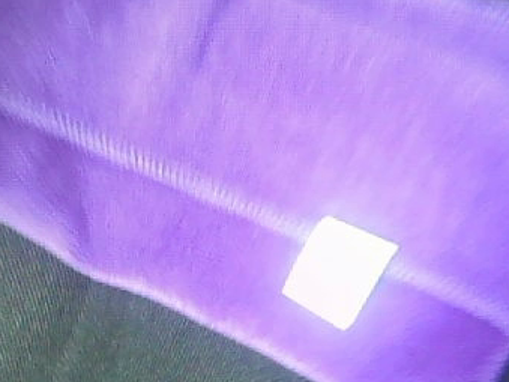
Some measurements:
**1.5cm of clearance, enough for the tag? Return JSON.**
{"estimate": false}

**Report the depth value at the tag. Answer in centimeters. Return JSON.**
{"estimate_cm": 24.9}

